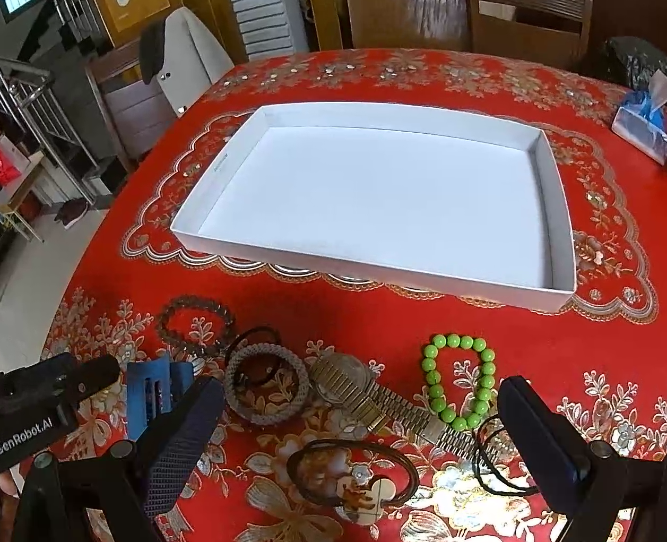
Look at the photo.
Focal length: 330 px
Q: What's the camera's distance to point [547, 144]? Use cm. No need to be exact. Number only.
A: 26
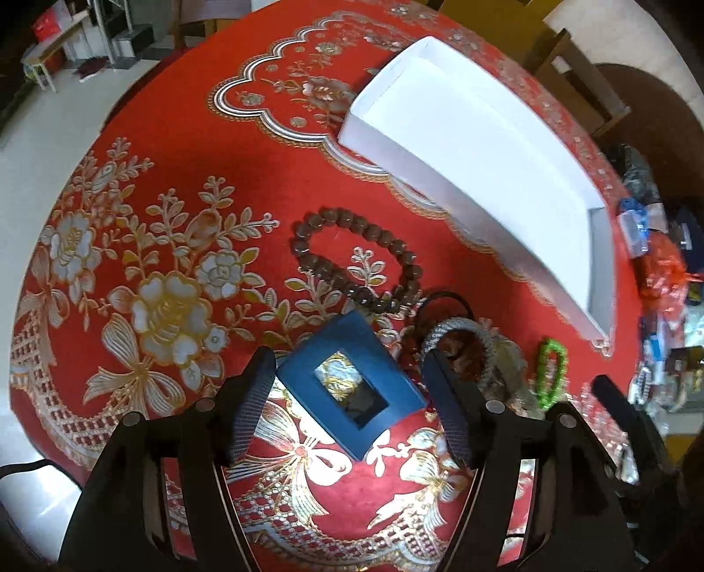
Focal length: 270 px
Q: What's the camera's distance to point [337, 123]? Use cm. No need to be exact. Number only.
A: 17
